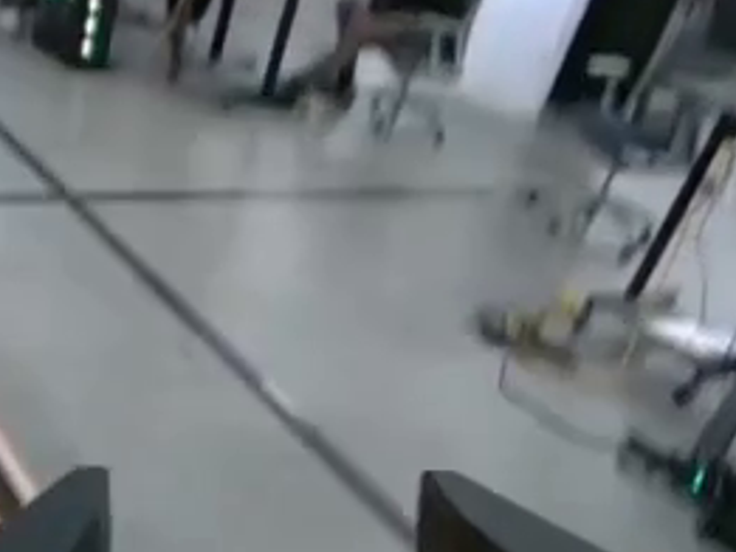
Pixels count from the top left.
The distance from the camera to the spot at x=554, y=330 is 13 feet.
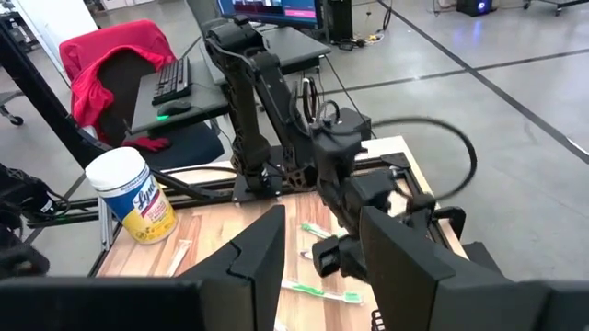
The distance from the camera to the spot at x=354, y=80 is 10 feet.
